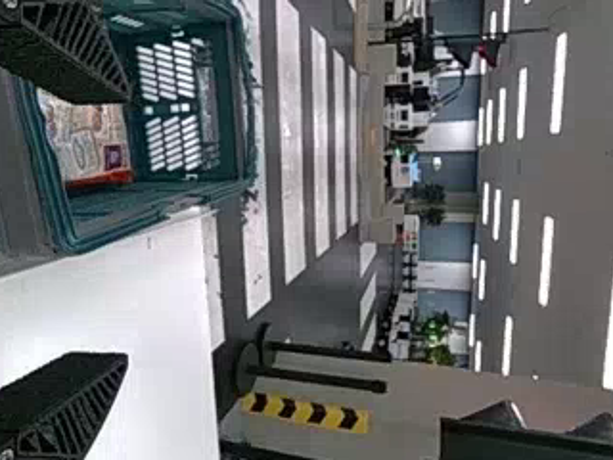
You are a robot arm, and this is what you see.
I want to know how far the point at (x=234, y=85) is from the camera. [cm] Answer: 48.4
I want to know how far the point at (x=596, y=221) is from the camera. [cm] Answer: 425.2
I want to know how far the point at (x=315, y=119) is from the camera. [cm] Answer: 405.4
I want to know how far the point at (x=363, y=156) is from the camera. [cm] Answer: 675.0
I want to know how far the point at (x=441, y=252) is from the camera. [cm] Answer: 1165.6
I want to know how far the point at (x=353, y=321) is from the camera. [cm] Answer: 651.5
